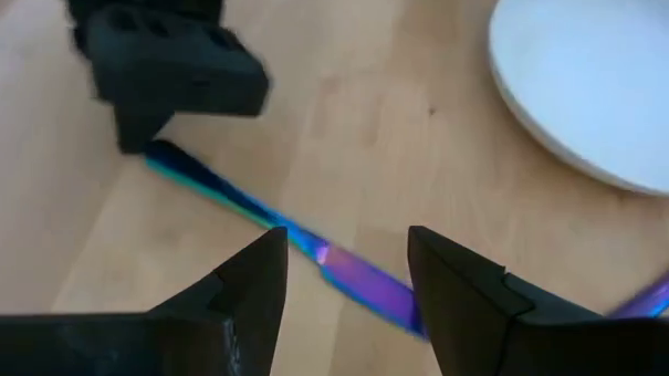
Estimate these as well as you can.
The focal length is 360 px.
horizontal and vertical gripper correction for the plate @ 582,82 (cm; positive means right and down) = [18, -4]
the plate @ 582,82 offset from the fingertips along pointing direction (cm) = 17
